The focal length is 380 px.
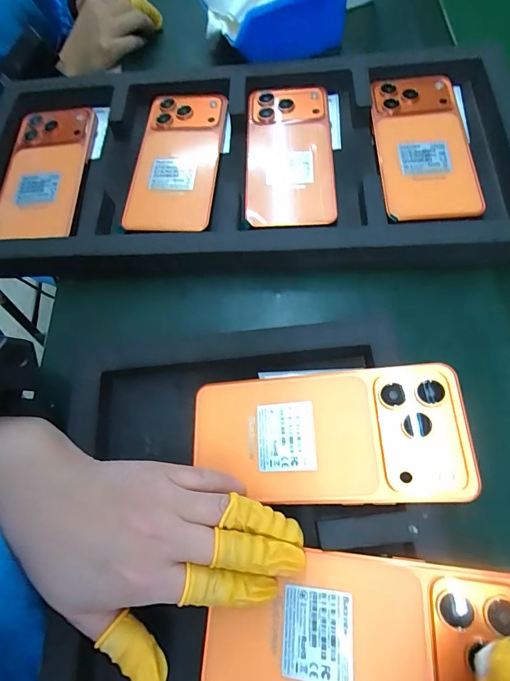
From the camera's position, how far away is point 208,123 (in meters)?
0.36

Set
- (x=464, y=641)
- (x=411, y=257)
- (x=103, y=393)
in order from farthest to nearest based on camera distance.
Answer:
1. (x=411, y=257)
2. (x=103, y=393)
3. (x=464, y=641)

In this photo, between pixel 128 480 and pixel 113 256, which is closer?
pixel 128 480

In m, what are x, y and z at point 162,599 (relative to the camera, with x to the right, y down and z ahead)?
(-0.045, 0.126, 0.184)

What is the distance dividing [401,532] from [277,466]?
7.6cm

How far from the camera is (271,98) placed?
0.36 m

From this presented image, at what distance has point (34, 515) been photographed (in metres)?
0.18

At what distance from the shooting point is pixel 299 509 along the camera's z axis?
22.7 centimetres

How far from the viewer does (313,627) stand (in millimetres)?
196

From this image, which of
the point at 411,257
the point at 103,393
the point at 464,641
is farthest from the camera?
the point at 411,257

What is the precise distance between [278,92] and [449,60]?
6.24 inches

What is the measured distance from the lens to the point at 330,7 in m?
0.37

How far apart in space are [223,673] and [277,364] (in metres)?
0.17

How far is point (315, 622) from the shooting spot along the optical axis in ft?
0.65

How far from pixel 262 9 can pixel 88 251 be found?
280 mm

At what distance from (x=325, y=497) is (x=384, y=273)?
0.18m

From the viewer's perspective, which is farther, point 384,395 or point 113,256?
point 113,256

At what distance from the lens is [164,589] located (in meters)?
0.18

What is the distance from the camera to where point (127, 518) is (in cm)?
18.7

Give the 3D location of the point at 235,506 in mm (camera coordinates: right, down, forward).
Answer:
(-10, 88, 200)

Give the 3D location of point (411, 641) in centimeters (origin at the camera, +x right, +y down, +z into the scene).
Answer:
(7.6, 14.6, 18.4)

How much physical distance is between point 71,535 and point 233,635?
103 millimetres

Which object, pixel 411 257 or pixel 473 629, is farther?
pixel 411 257
